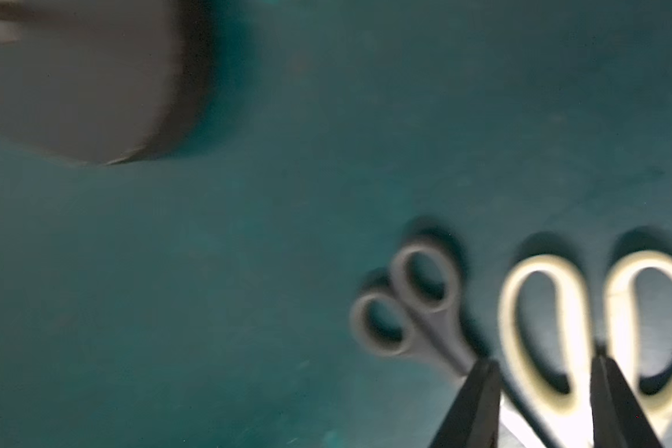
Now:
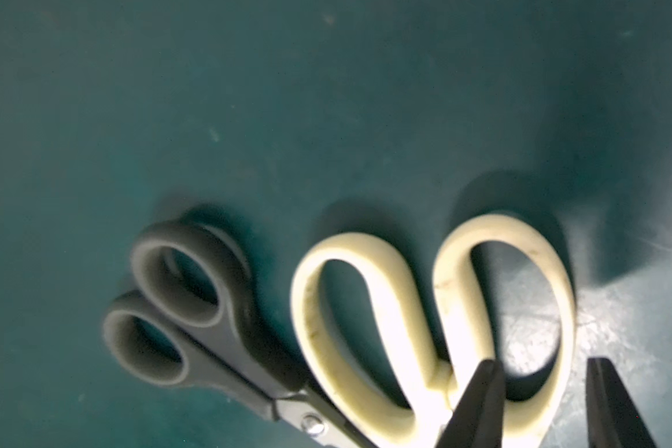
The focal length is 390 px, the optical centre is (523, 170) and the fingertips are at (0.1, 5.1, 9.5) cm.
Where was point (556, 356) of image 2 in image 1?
out of view
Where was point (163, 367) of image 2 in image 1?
[384, 343]
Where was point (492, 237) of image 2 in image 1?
[654, 265]
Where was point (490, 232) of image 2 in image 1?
[653, 261]
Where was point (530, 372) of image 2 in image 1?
[658, 372]
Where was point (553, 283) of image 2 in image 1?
out of view
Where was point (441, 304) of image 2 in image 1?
[610, 309]
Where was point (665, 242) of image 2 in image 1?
out of view
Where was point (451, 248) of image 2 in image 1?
[625, 270]
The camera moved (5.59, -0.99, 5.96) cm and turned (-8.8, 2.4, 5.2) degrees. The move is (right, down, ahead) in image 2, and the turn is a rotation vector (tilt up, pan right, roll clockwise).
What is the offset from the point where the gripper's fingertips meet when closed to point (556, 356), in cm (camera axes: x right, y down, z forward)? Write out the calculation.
Same point in image 1: out of view, so can't triangulate
Estimated depth ≈ 11.8 cm
Right of the camera ≈ 1.0 cm
Down from the camera ≈ 5.3 cm
Offset = (right, down, depth) - fingertips = (1.0, 5.3, 11.8) - (0.1, 5.1, 9.5) = (0.9, 0.2, 2.3) cm
Between the fingers? no
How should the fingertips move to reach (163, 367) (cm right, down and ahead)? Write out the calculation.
Same point in image 1: (384, 343)
Lens distortion: small
Corrected for the turn = (384, 343) rotated by (8.8, -2.4, -5.2) degrees = (387, 289)
Parallax in x = 387 - 163 = 224 px
Pixels from centre = 387 - 523 = -136 px
Depth = (focal length × move right - pixels from centre × move ahead) / parallax = (390 × 5.59 - (-136) × 5.96) / 224 = (2180.1 - (-810.56)) / 224 = 2990.66 / 224 = 13.4 cm
Right of the camera ≈ -12.5 cm
Down from the camera ≈ 6.3 cm
Offset = (right, down, depth) - fingertips = (-12.5, 6.3, 13.4) - (0.1, 5.1, 9.5) = (-12.6, 1.2, 3.9) cm
Between the fingers? no
